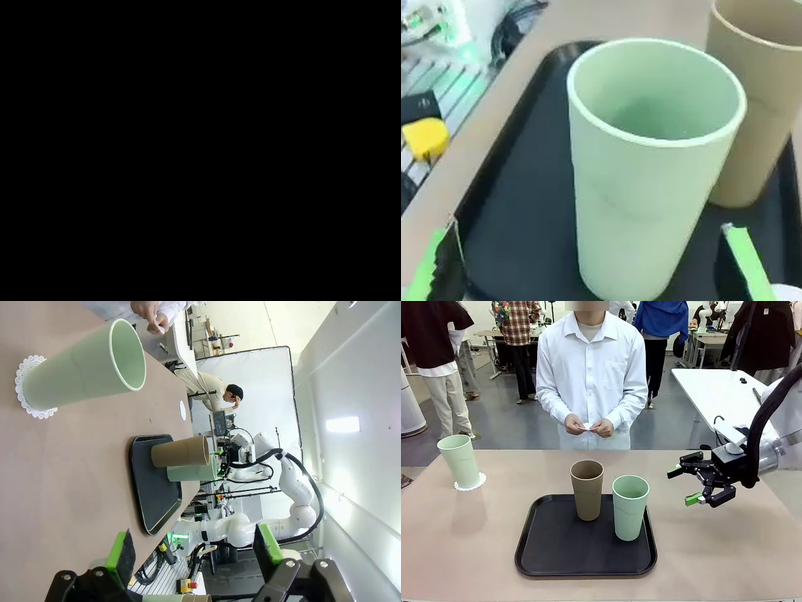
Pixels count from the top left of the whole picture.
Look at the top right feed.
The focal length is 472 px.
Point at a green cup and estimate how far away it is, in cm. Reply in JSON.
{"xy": [651, 161], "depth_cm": 19.9}
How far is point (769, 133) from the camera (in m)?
0.313
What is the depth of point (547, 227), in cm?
34.6
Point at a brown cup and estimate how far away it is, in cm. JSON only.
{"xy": [765, 89], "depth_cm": 28.7}
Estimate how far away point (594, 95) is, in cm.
25.7
